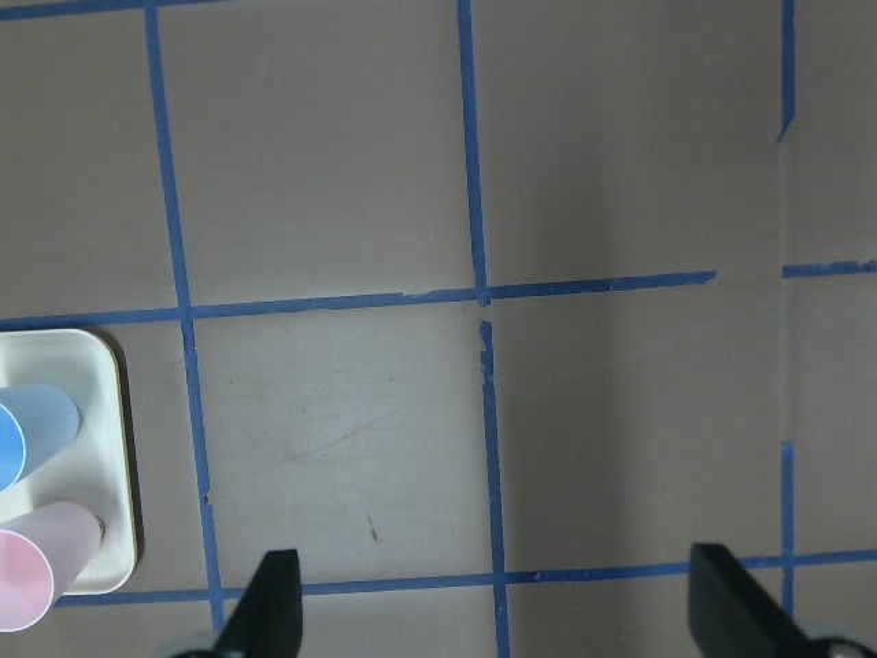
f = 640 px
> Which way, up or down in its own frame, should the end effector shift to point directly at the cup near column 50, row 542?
You'd move down.
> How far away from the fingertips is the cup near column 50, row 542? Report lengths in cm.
My estimate: 43.4 centimetres.
